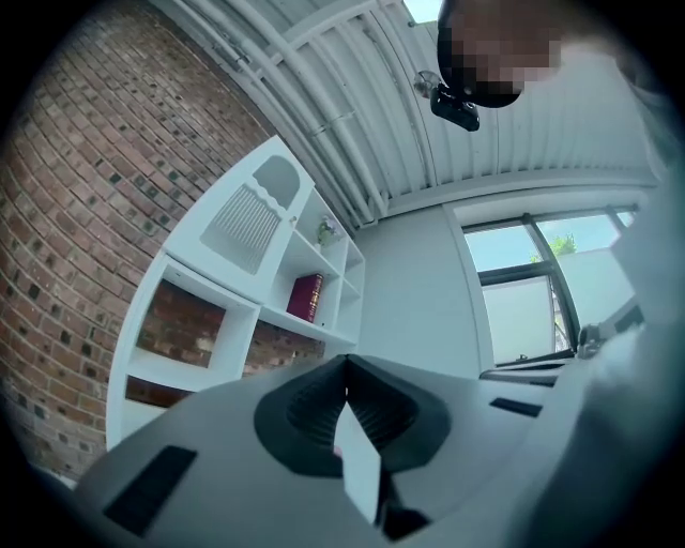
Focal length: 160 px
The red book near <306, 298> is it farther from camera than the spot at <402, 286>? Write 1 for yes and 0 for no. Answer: 0
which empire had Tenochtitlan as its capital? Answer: The Aztec Empire
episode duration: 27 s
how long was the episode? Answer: The episode lasted 27 s.
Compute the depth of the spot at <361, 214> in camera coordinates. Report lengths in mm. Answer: 1669
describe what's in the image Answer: A fisheye view past a gripper shows a white shelf unit against a brick wall, a window, a ribbed white ceiling and a person with a blurred face at the upper right.
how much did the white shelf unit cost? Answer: Can't tell from a photo
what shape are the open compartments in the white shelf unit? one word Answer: Rectangular
